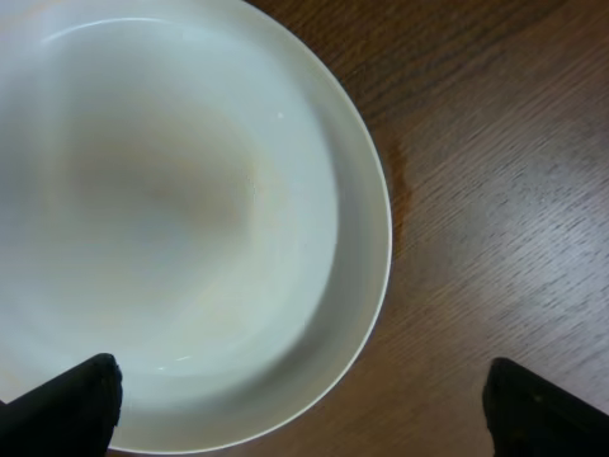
Find the top plate. Give the pixel, then the depth in cm.
Answer: (140,217), 18 cm
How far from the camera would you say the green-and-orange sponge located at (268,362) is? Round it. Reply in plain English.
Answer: This photo doesn't show any green-and-orange sponge.
